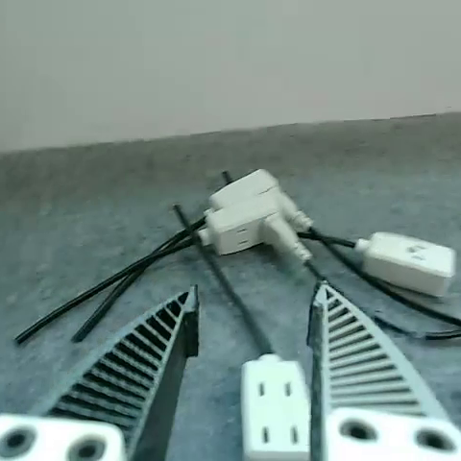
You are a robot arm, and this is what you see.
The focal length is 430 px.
The width of the plug at (411,263) is 3.7 centimeters.
At its longest, the plug at (411,263) measures roughly 6.9 centimeters.
